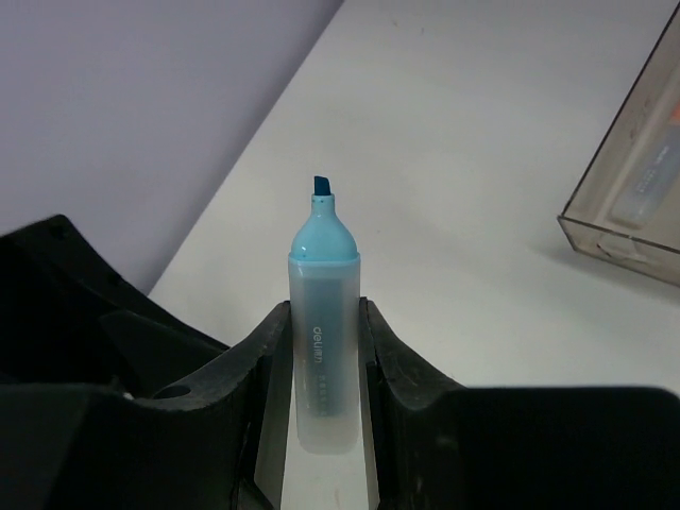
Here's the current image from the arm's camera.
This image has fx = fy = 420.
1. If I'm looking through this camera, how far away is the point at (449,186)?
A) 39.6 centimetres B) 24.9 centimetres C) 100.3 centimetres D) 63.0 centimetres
A
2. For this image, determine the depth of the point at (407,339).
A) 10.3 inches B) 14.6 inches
B
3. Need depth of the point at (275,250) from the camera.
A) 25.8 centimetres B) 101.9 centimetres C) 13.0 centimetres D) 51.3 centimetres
D
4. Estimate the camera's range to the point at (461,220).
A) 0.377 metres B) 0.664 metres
A
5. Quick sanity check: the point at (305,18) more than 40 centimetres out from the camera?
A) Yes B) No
A
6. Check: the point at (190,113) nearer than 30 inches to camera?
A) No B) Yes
B
